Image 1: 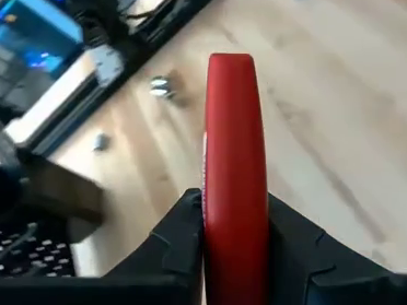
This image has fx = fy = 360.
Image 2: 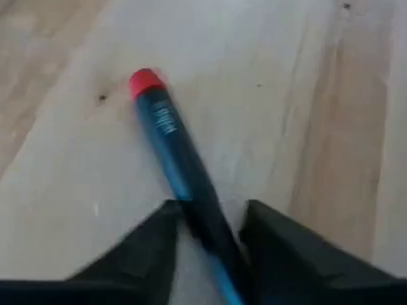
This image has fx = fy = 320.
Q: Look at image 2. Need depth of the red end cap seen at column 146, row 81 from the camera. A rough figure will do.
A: Around 98 millimetres
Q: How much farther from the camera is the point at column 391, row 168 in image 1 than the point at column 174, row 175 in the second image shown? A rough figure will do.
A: 256 millimetres
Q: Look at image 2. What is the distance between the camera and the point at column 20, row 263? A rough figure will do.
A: Around 84 millimetres
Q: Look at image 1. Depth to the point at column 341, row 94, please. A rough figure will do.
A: Around 400 millimetres
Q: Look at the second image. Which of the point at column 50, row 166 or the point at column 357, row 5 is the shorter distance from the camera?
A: The point at column 50, row 166
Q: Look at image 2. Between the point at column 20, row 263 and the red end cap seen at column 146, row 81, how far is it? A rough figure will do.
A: Around 63 millimetres
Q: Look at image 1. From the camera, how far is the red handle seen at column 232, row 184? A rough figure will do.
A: Around 79 millimetres
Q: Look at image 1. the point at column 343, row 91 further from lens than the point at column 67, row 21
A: No
